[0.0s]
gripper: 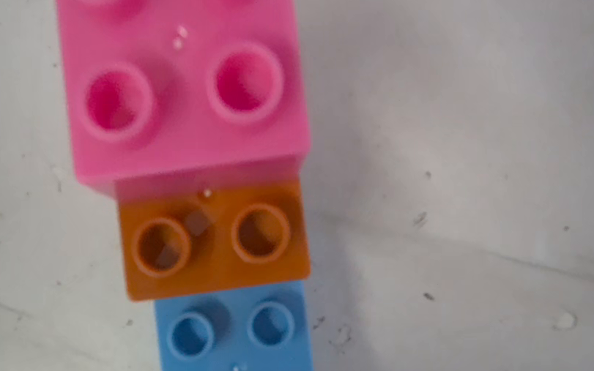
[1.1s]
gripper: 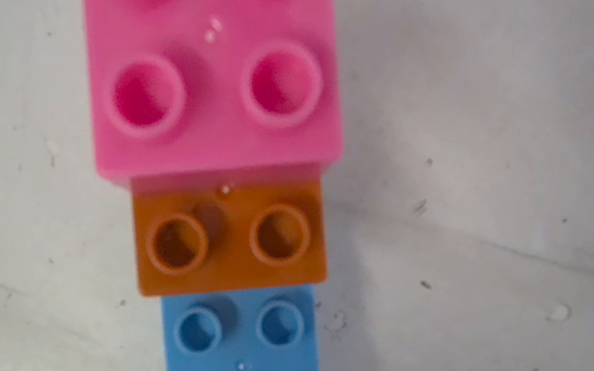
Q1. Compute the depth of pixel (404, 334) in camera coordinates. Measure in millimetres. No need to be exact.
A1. 118 mm

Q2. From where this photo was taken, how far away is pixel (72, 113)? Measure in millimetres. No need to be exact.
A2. 115 mm

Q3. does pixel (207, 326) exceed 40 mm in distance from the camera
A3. yes

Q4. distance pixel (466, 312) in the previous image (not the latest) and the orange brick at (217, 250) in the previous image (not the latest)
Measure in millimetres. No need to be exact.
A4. 71 mm

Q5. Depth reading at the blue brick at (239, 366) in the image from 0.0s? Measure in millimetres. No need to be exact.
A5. 95 mm

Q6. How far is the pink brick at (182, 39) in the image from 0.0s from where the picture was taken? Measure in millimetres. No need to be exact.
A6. 68 mm

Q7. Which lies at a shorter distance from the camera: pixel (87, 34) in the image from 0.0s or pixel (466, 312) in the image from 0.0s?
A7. pixel (87, 34) in the image from 0.0s

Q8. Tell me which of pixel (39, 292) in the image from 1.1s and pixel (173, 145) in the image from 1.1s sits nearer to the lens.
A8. pixel (173, 145) in the image from 1.1s

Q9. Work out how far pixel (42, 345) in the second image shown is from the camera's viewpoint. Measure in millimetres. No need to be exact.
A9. 108 mm

